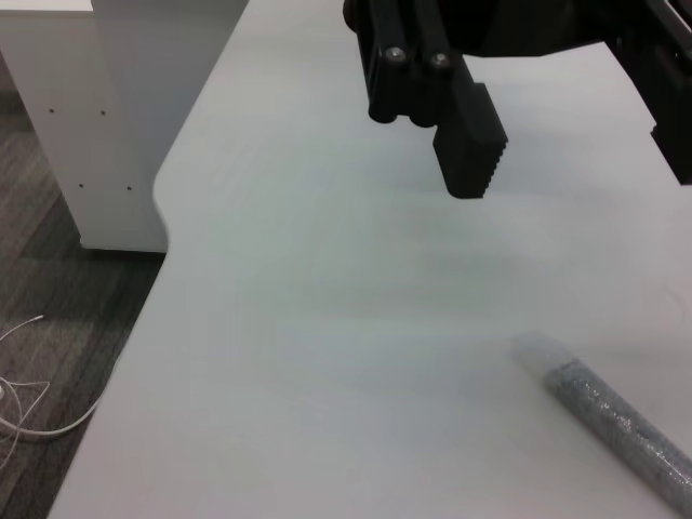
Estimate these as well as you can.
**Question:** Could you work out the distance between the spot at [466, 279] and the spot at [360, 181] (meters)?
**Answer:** About 0.086m.

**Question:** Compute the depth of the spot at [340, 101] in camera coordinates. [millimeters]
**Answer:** It's about 396mm away.

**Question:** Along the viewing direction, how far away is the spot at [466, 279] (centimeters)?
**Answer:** The spot at [466, 279] sits about 28.3cm away.

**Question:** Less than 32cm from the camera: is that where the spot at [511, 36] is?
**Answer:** Yes.

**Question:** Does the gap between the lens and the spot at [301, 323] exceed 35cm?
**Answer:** No.

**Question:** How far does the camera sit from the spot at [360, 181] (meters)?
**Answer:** Roughly 0.337m.

